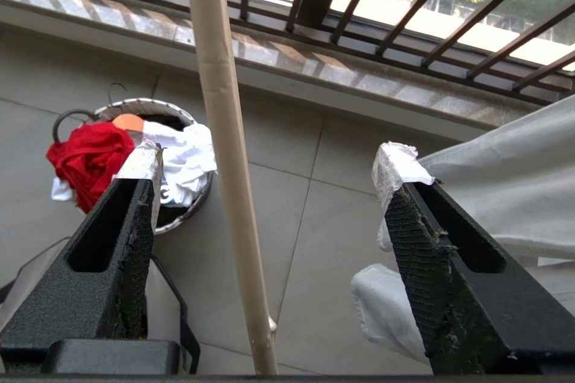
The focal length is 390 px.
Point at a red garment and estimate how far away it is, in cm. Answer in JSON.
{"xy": [88, 158], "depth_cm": 91.0}
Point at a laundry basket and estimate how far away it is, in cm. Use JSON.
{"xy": [152, 109], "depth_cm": 103.5}
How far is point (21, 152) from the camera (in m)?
1.323
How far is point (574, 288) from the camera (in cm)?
40.8
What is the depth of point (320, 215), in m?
1.284
